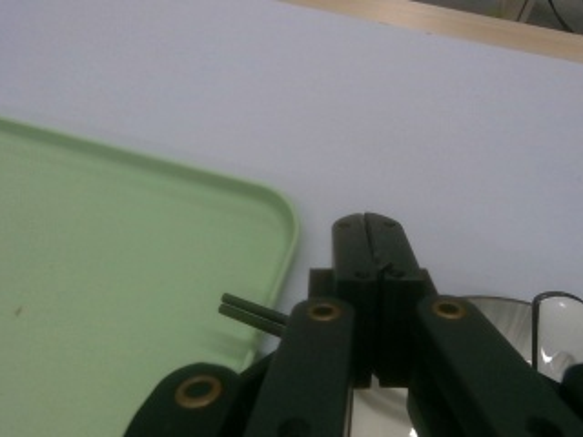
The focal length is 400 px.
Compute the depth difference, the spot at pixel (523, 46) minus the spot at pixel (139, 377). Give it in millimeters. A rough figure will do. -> 197mm
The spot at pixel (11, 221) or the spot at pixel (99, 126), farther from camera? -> the spot at pixel (99, 126)
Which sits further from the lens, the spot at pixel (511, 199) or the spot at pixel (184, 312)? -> the spot at pixel (511, 199)
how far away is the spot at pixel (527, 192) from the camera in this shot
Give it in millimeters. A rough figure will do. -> 253mm
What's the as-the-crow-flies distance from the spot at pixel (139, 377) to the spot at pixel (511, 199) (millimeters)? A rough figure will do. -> 241mm
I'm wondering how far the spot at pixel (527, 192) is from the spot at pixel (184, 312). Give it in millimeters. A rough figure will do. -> 228mm
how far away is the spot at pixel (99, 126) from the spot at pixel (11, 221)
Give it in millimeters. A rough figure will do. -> 87mm
